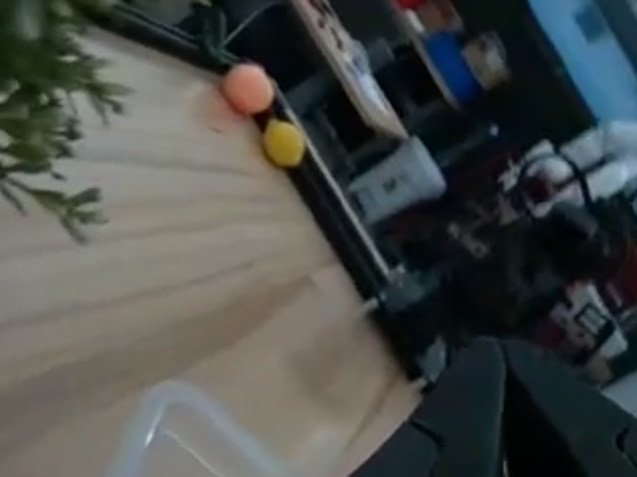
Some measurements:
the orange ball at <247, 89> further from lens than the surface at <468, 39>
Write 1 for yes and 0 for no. 0
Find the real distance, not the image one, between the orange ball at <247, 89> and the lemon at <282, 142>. Approximately 6.6 cm.
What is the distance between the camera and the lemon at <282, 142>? Approximately 75.8 cm.
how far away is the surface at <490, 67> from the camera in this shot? Approximately 443.1 cm.
